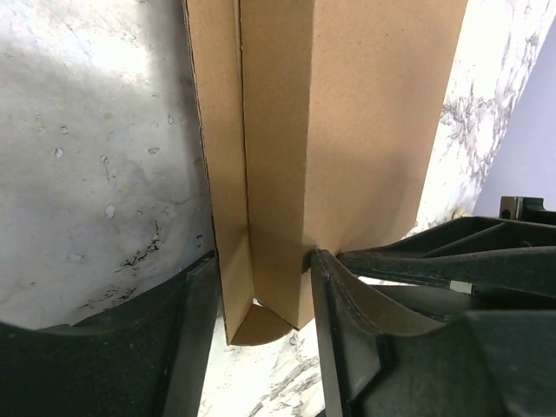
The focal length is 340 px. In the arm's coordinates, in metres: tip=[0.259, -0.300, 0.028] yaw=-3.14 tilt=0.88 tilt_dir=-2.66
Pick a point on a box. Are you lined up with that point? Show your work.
Box: pixel (321, 91)
Going straight down, the gripper lands at: (261, 253)
Gap right in the image ≈ 0.011 m
Gap up in the image ≈ 0.069 m
Image right, in the arm's axes = (cos(yaw), sin(yaw)) = (cos(-3.14), sin(-3.14)) = (-1.000, -0.002)
Image up, in the arm's axes = (-sin(yaw), cos(yaw)) = (0.002, -1.000)
Move = gap right × image right + gap up × image up = 0.011 × (-1.000, -0.002) + 0.069 × (0.002, -1.000) = (-0.011, -0.069) m
New position = tip + move = (0.259, -0.300) + (-0.011, -0.069) = (0.248, -0.369) m
Distance to move = √((-0.011)² + (-0.069)²) = 0.070 m
Lined up (within 0.02 m)? 0.070 ≥ 0.02, so no
